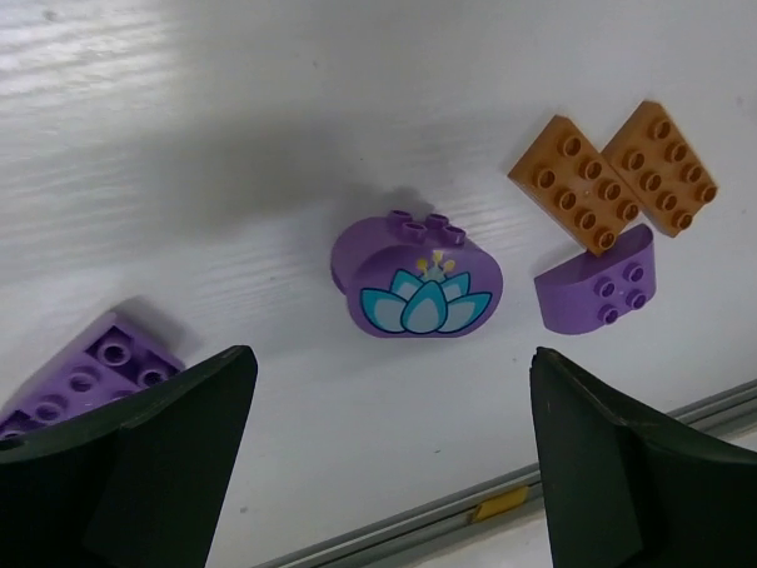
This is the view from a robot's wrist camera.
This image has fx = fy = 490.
Using column numbers that increase to the right, is the column of the purple lego @ (591,290) the smaller number compared with the purple rectangular studded brick @ (113,362)? Return JSON.
=> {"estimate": "no"}
To pass between the purple lego @ (591,290) and the purple rectangular studded brick @ (113,362) without going around either, which side of the purple rectangular studded brick @ (113,362) should the fingers skim past, right or left? Return JSON.
=> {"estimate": "right"}
